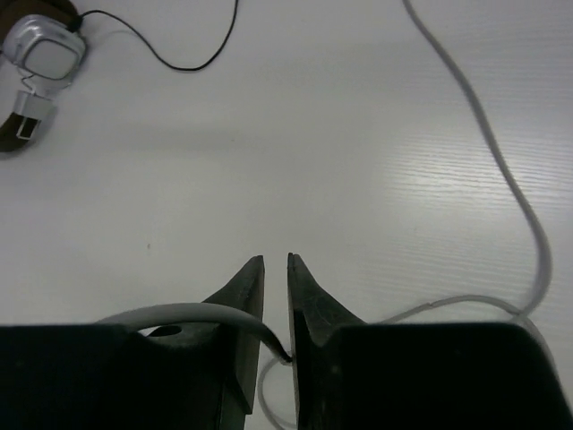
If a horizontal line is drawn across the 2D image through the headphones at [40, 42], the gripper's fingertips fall below it.
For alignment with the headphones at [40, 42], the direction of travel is left.
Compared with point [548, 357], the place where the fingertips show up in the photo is higher.
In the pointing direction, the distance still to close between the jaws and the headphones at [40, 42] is 28.9 cm.
